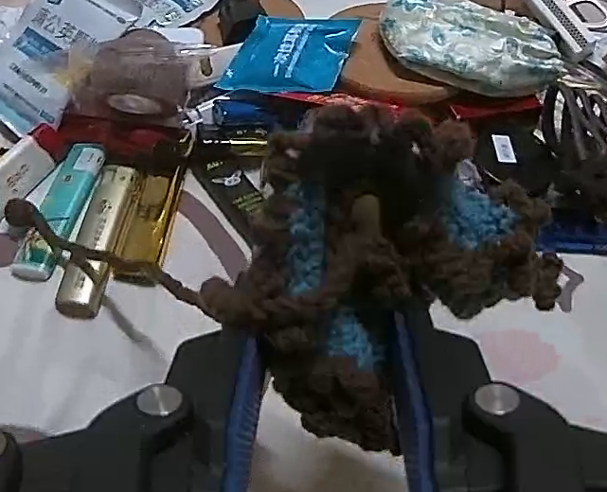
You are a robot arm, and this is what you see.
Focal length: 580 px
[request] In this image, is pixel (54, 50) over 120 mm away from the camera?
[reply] Yep
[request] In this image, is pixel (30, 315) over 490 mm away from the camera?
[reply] Nope
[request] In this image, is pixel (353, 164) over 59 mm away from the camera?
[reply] Yep
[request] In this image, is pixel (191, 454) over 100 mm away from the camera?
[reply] Nope
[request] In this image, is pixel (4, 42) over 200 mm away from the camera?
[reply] Yep
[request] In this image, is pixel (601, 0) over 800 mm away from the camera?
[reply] Nope
